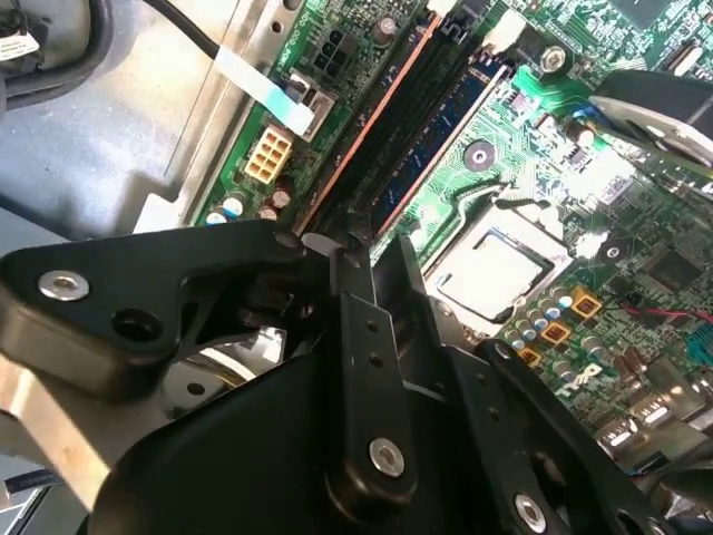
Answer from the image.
(1) What's the camera's distance to the processor socket at (x=490, y=261)?
A: 0.383 m B: 0.185 m
Solution: B
(2) For the log: distance between the processor socket at (x=490, y=261) and point (x=387, y=396)?
A: 0.572 m B: 0.267 m C: 0.124 m
Solution: C
(3) depth check: point (x=387, y=396) vs point (x=68, y=117), which is farther
A: point (x=387, y=396) B: point (x=68, y=117)
Solution: B
(4) What depth would a depth sensor at the camera report for point (x=630, y=456)?
A: 0.231 m B: 0.121 m C: 0.064 m
Solution: A
(5) Is point (x=576, y=88) at less than 0.24 m from the camera?
A: Yes B: No
Solution: A
